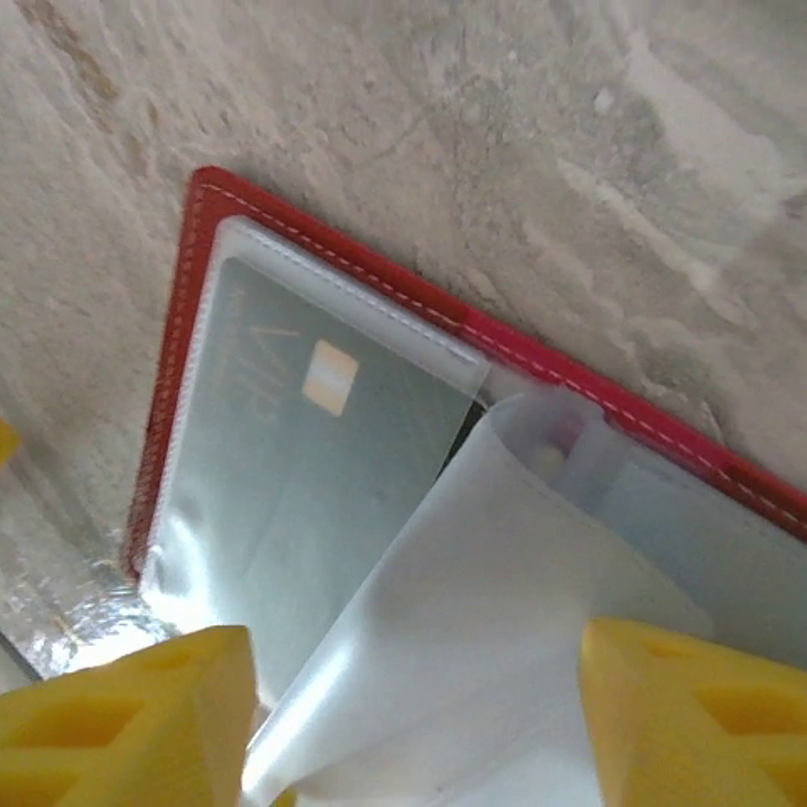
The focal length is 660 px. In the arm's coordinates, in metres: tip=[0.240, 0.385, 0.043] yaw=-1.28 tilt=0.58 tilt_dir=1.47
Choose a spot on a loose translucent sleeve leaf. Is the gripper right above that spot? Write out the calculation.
Loose translucent sleeve leaf: pixel (476, 622)
Spot straight below the gripper: (449, 621)
Offset right in the picture ≈ 0.004 m
Offset up in the picture ≈ 0.000 m
Picture right, in the arm's axes = (cos(yaw), sin(yaw)) = (cos(-1.28), sin(-1.28)) = (0.287, -0.958)
Picture up, in the arm's axes = (-sin(yaw), cos(yaw)) = (0.958, 0.287)
Move = offset right × picture right + offset up × picture up = 0.004 × (0.287, -0.958) + 0.000 × (0.958, 0.287) = (0.001, -0.004) m
Target = tip + move = (0.240, 0.385) + (0.001, -0.004) = (0.241, 0.381) m
Length of the move = √(0.001² + (-0.004)²) = 0.004 m
Lined up (within 0.02 m)? 0.004 < 0.02, so yes
